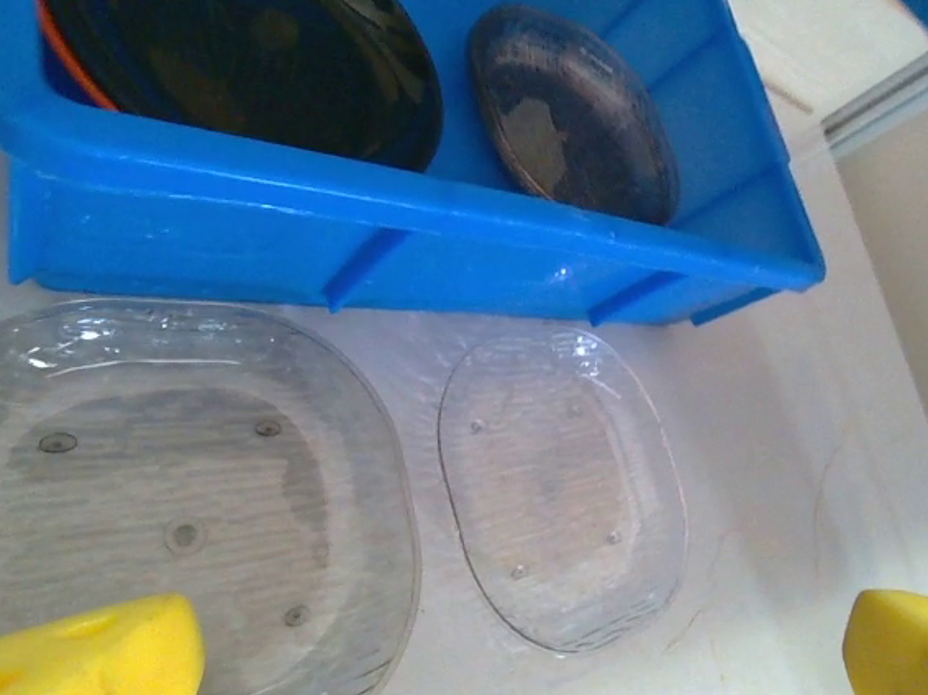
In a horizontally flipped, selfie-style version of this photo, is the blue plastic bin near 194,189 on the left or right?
right

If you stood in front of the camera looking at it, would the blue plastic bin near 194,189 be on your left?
no

